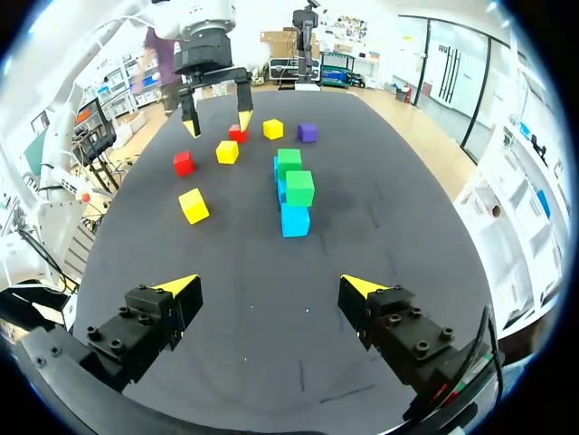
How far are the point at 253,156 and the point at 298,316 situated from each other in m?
0.273

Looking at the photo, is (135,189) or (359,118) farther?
(359,118)

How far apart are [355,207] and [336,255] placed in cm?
8.4

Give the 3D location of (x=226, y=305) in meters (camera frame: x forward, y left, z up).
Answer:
(0.179, 0.053, -0.099)

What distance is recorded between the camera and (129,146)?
1.975m

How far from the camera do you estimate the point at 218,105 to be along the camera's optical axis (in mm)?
534

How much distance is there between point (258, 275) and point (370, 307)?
15.2 centimetres

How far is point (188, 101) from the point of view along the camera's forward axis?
27.0 cm

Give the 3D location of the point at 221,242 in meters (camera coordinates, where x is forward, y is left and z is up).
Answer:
(0.228, 0.069, -0.039)

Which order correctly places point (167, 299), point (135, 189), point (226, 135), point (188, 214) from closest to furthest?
point (167, 299)
point (188, 214)
point (135, 189)
point (226, 135)

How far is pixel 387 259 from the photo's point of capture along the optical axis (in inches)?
8.06

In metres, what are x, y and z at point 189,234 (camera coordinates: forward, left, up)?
(0.236, 0.117, -0.031)

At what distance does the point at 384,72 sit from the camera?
3108 millimetres

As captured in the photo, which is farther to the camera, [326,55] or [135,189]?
[326,55]

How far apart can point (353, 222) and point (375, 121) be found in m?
0.382

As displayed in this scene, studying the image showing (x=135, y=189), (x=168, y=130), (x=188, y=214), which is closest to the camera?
(x=188, y=214)

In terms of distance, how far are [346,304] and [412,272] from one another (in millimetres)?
173

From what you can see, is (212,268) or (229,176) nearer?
(212,268)

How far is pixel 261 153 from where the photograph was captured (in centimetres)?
34.3

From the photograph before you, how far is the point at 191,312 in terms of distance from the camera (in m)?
0.088

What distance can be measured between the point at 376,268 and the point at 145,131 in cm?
316.6

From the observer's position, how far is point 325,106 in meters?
0.501

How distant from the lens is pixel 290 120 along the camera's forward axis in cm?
43.4
